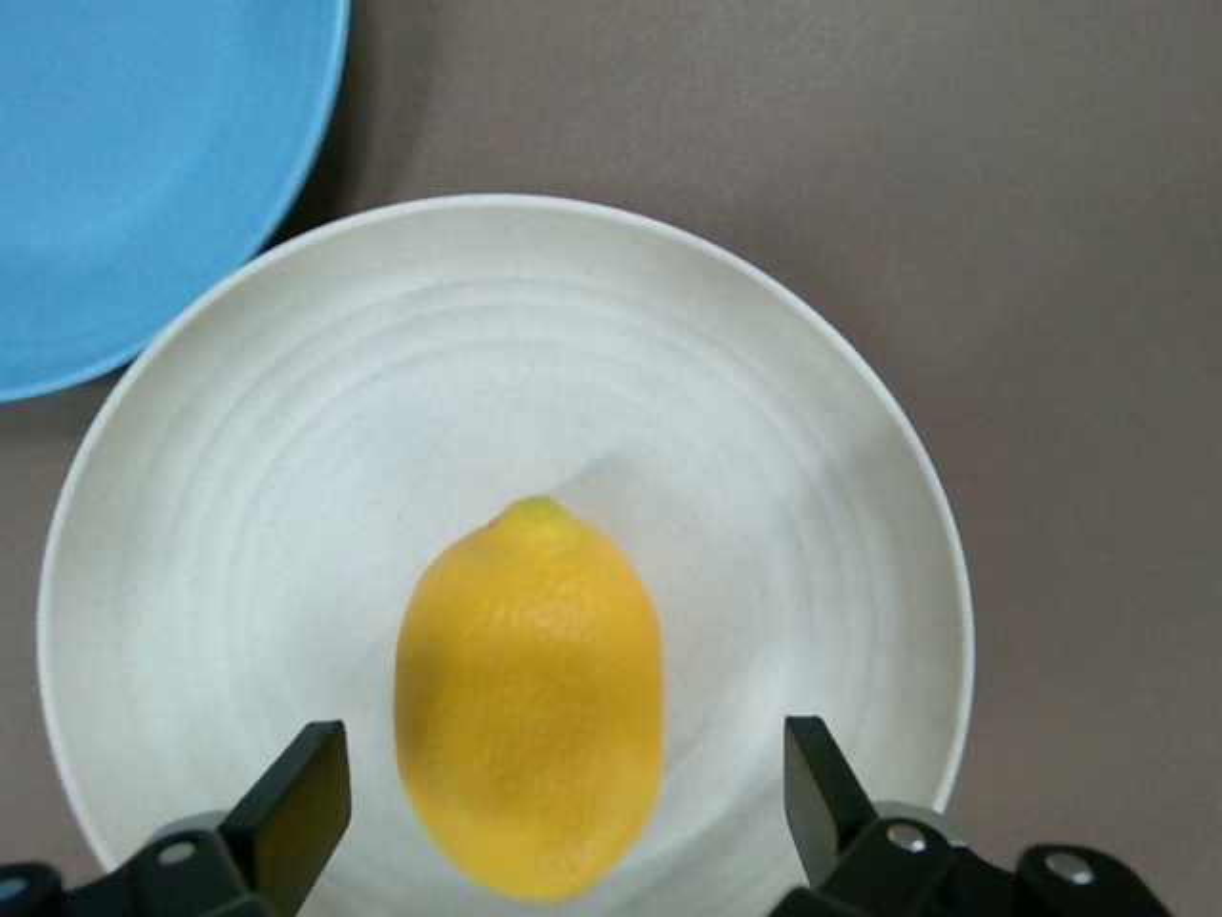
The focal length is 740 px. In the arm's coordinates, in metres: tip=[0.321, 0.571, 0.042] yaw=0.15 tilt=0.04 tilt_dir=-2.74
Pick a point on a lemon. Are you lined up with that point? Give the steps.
Lemon: at (531, 698)
Going straight down, the gripper lands at: (567, 730)
Gap right in the picture ≈ -0.006 m
Gap up in the picture ≈ 0.012 m
Picture right, in the arm's axes = (cos(yaw), sin(yaw)) = (cos(0.15), sin(0.15)) = (0.989, 0.149)
Picture up, in the arm's axes = (-sin(yaw), cos(yaw)) = (-0.149, 0.989)
Move = gap right × picture right + gap up × picture up = -0.006 × (0.989, 0.149) + 0.012 × (-0.149, 0.989) = (-0.008, 0.011) m
Goal = tip + move = (0.321, 0.571) + (-0.008, 0.011) = (0.313, 0.582) m
Distance to move = √((-0.008)² + 0.011²) = 0.014 m
Lined up (within 0.02 m)? 0.014 < 0.02, so yes
